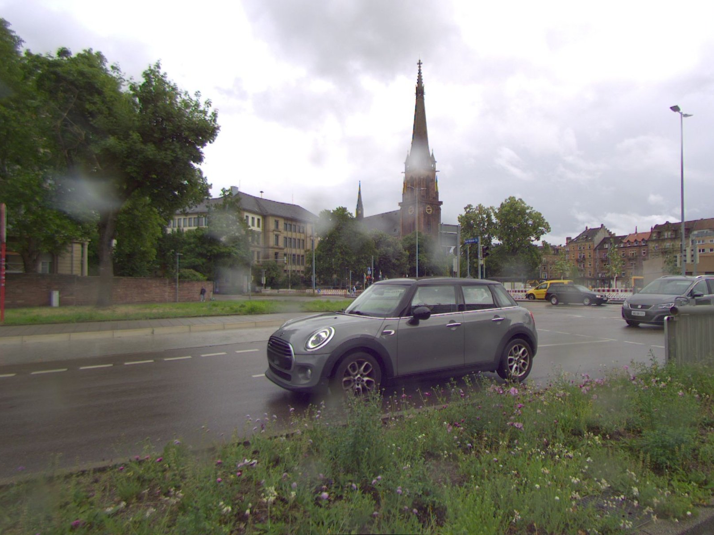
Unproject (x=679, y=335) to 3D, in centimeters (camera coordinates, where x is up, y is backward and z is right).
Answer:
(-87, -561, 429)

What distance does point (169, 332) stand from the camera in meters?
13.2

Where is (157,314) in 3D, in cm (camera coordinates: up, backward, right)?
(-159, -1600, -706)

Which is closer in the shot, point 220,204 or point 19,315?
point 19,315

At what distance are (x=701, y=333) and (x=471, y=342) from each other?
3.21 meters

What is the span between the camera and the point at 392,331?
5.42m

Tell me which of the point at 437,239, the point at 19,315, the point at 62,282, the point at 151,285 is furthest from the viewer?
the point at 151,285

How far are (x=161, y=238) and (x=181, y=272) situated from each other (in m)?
14.0

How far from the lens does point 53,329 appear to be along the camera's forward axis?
1236cm

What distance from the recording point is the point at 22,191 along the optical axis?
1092 inches

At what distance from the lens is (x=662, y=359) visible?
5.40 metres

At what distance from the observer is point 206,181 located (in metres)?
60.3

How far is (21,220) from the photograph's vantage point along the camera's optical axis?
2904cm

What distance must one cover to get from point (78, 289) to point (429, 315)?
3748cm

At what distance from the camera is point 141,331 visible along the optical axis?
1299 cm

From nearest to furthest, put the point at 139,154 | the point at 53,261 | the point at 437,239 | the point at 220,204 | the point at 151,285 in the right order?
the point at 139,154
the point at 437,239
the point at 151,285
the point at 53,261
the point at 220,204

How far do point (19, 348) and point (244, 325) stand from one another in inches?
226

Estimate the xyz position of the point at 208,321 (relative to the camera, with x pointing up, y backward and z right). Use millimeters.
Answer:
(-1624, -14002, -4621)

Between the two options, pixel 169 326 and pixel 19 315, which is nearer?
pixel 169 326

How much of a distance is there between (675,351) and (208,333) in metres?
12.2

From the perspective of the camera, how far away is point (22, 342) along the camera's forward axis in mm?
11659

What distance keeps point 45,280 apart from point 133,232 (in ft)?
21.9

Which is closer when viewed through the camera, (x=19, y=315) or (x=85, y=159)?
(x=19, y=315)
